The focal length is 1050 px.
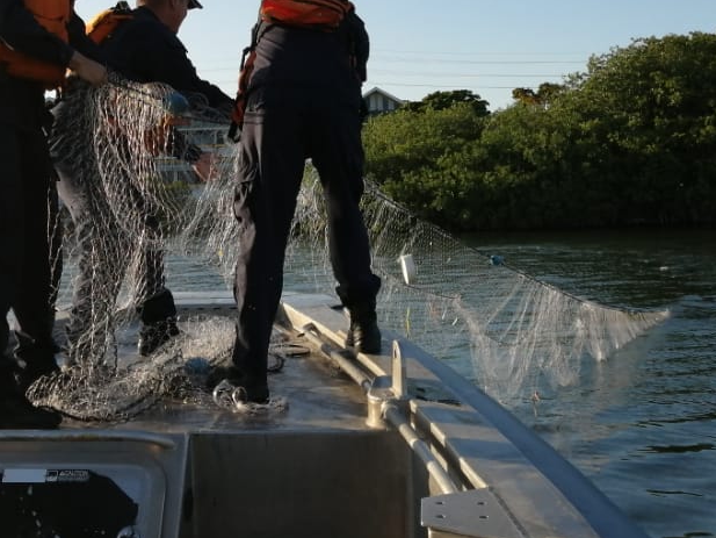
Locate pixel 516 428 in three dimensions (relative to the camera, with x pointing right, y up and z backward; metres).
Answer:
(0.52, -0.52, -3.50)

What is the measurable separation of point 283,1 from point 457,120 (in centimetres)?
4037

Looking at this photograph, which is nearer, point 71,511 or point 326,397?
point 71,511

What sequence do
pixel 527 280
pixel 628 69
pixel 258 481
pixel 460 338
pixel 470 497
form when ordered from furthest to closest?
pixel 628 69 > pixel 460 338 > pixel 527 280 > pixel 258 481 > pixel 470 497

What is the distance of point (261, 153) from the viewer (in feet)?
12.2

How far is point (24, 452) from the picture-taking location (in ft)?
8.85

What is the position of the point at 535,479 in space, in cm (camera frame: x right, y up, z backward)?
(37, -43, -223)

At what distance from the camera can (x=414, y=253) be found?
849 centimetres

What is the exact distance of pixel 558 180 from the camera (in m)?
40.5

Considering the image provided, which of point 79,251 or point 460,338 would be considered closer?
point 79,251

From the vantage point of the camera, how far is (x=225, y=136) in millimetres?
4727

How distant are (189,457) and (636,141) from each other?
131 ft

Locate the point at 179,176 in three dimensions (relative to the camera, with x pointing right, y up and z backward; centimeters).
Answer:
(-78, 41, -455)

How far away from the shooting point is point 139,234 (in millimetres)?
4027

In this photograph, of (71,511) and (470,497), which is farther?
(71,511)

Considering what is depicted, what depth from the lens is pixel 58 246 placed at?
3865mm

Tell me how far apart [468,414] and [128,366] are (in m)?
1.68

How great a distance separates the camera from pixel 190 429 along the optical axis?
10.1ft

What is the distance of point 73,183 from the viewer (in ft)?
13.0

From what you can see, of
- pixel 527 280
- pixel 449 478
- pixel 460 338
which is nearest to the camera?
pixel 449 478

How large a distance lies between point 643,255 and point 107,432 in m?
25.1

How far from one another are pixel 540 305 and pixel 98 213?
14.8 feet

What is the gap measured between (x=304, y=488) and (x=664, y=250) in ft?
85.8
